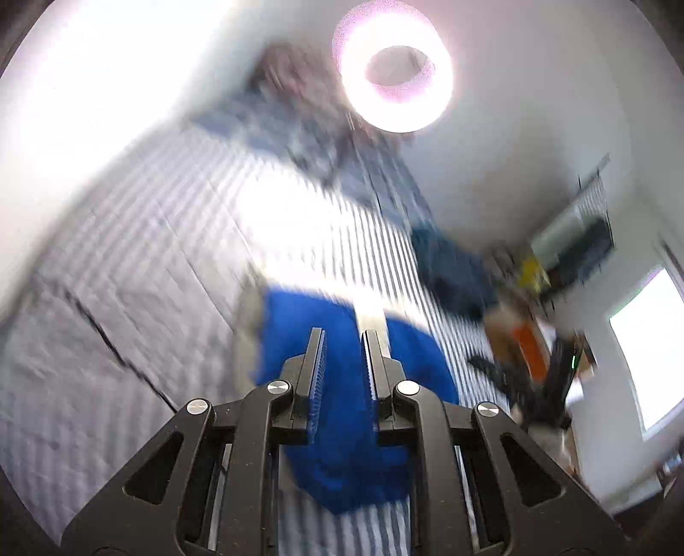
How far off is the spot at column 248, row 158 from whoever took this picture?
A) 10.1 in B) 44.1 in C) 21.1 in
C
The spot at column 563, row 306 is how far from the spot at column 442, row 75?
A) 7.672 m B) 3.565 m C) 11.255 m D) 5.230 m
B
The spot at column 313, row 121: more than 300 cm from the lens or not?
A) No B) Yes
A
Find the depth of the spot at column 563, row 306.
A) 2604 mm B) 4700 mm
A
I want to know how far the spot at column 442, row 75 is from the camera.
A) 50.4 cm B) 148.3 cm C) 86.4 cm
A
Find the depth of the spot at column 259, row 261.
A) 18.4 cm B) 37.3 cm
B
